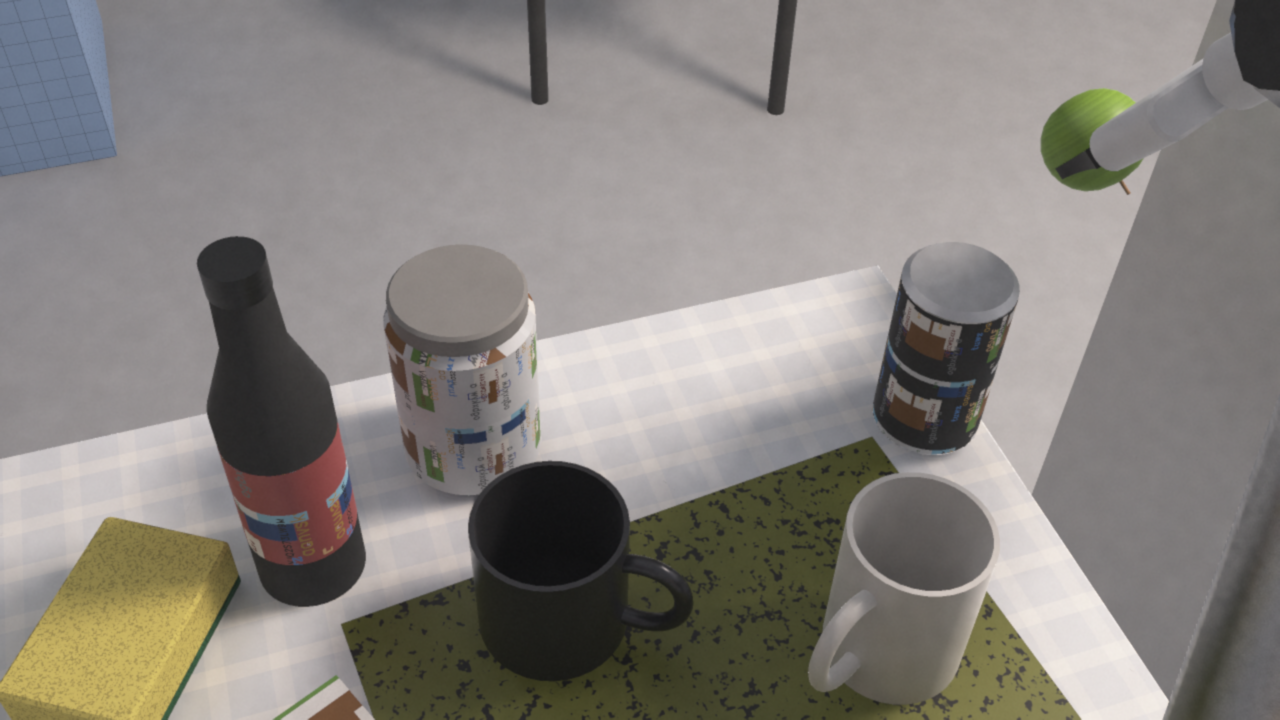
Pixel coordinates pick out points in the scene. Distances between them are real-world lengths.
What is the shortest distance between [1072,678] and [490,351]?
0.357m

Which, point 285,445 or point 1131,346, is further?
point 1131,346

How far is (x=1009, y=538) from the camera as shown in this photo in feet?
2.581

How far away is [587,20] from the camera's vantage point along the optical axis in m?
2.345

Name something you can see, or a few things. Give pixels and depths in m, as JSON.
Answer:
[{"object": "jar", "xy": [463, 366], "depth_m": 0.716}, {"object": "mug", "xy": [894, 618], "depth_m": 0.656}]

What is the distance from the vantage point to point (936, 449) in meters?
0.820

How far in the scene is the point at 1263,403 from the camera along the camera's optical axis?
3.051 ft

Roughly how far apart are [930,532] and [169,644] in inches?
15.61

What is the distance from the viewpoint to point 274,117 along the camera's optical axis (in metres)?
2.135

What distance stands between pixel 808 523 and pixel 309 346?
1.143 m

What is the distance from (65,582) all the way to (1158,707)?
578mm

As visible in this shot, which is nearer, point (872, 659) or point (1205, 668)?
point (1205, 668)

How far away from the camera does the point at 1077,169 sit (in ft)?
2.673

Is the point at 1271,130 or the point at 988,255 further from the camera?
the point at 1271,130

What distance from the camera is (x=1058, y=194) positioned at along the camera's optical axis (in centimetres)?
204.4

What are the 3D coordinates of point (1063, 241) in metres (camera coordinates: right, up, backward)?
(0.617, 0.173, -1.970)

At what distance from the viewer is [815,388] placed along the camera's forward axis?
34.05 inches

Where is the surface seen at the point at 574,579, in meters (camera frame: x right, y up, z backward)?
(-0.037, -0.123, -0.755)
